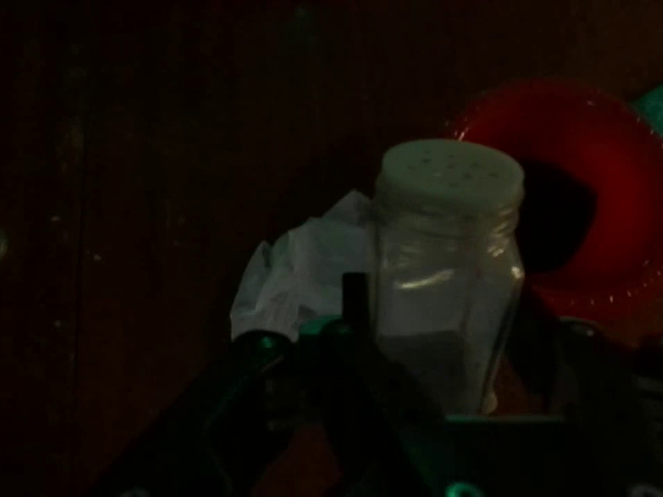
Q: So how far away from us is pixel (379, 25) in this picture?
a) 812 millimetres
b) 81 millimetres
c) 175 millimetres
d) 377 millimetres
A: d) 377 millimetres
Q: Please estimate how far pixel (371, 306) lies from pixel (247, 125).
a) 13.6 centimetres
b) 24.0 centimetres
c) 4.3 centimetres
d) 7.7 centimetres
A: b) 24.0 centimetres
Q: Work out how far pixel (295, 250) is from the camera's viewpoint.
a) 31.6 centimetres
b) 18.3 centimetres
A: a) 31.6 centimetres
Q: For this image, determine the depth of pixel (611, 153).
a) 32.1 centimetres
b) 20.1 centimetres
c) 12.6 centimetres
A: a) 32.1 centimetres
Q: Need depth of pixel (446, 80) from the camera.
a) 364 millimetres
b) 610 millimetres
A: a) 364 millimetres
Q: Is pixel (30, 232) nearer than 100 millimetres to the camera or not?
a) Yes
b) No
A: b) No
